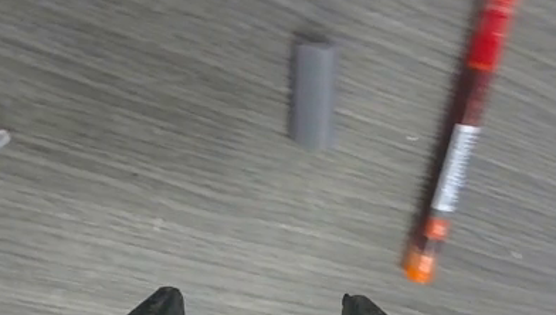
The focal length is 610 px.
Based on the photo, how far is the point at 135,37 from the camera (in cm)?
17.5

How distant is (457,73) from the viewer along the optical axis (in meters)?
0.202

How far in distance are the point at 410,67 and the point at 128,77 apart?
0.087m

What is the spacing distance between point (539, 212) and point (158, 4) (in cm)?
15.4

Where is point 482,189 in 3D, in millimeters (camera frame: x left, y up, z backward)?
(-73, -12, -219)

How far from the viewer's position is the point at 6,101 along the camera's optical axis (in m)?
0.171

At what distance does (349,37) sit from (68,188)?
0.096 meters

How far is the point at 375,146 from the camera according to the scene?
0.666 feet

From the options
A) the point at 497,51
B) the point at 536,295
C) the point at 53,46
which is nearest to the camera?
the point at 53,46

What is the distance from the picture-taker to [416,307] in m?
0.228

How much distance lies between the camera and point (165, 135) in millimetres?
185

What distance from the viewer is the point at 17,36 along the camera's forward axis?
167 mm

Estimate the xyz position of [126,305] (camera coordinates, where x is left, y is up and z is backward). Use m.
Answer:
(0.050, -0.049, -0.199)

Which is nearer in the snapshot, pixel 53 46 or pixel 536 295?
pixel 53 46

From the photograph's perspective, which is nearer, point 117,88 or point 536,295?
point 117,88

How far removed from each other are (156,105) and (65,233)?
1.91 inches

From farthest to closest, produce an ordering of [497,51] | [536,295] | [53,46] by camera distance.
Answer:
1. [536,295]
2. [497,51]
3. [53,46]

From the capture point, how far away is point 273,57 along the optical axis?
0.611 ft

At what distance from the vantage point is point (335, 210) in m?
0.207

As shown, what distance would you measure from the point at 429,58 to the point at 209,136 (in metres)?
0.074

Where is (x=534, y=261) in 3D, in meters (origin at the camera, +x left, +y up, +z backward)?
(-0.099, -0.041, -0.235)

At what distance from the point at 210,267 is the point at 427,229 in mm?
75
